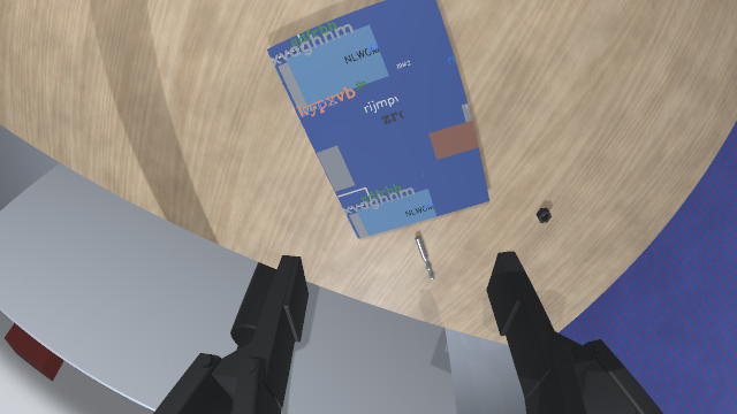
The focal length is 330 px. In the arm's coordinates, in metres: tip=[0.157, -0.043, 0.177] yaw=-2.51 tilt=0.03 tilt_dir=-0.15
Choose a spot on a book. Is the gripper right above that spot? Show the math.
Book: pixel (386, 114)
Going straight down, the gripper lands at: (389, 123)
Gap right in the picture ≈ -0.003 m
Gap up in the picture ≈ 0.010 m
Picture right, in the arm's axes = (cos(yaw), sin(yaw)) = (cos(-2.51), sin(-2.51)) = (-0.807, -0.590)
Picture up, in the arm's axes = (-sin(yaw), cos(yaw)) = (0.590, -0.807)
Move = gap right × picture right + gap up × picture up = -0.003 × (-0.807, -0.590) + 0.010 × (0.590, -0.807) = (0.008, -0.006) m
Target = tip + move = (0.157, -0.043) + (0.008, -0.006) = (0.165, -0.049) m
Distance to move = √(0.008² + (-0.006)²) = 0.010 m
Lined up (within 0.02 m)? 0.010 < 0.02, so yes
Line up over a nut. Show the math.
Nut: pixel (545, 217)
Going straight down, the gripper lands at: (389, 123)
Gap right in the picture ≈ 0.193 m
Gap up in the picture ≈ -0.113 m
Picture right, in the arm's axes = (cos(yaw), sin(yaw)) = (cos(-2.51), sin(-2.51)) = (-0.807, -0.590)
Picture up, in the arm's axes = (-sin(yaw), cos(yaw)) = (0.590, -0.807)
Move = gap right × picture right + gap up × picture up = 0.193 × (-0.807, -0.590) + (-0.113) × (0.590, -0.807) = (-0.222, -0.023) m
Target = tip + move = (0.157, -0.043) + (-0.222, -0.023) = (-0.065, -0.066) m
Distance to move = √((-0.222)² + (-0.023)²) = 0.223 m
Lined up before moving (within 0.02 m)? 0.223 ≥ 0.02, so no
